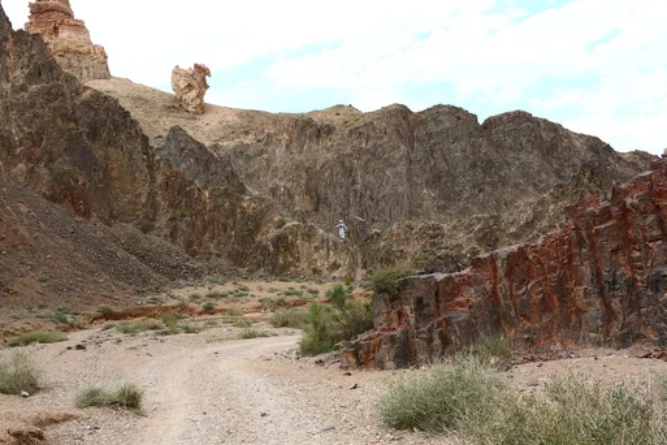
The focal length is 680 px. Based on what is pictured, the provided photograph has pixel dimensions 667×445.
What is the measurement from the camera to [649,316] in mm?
12163

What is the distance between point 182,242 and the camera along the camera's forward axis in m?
59.0

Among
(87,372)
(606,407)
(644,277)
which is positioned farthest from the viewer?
(87,372)

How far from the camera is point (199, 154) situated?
7344 centimetres

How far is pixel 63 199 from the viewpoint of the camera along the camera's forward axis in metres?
49.5

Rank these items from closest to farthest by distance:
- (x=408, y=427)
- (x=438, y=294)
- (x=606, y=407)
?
(x=606, y=407) → (x=408, y=427) → (x=438, y=294)

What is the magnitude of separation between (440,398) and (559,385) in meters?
2.42

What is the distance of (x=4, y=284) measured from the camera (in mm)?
35962

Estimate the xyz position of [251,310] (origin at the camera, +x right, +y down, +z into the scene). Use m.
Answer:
(-5.03, 5.40, 41.92)

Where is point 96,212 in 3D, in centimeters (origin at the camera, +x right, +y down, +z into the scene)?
(-1814, -75, 5238)

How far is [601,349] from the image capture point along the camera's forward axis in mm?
12559

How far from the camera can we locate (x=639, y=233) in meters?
12.8

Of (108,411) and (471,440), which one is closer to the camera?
(471,440)

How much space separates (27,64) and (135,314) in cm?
2717

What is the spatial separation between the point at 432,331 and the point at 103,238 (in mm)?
38812

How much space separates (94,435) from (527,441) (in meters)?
7.67

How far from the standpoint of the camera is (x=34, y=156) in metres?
49.9

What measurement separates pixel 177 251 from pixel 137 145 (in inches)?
434

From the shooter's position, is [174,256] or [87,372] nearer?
[87,372]

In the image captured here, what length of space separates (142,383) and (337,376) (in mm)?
5040

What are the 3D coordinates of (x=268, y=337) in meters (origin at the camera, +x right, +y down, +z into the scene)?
(-2.76, 4.88, 28.92)

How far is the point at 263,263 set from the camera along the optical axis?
60.6 meters
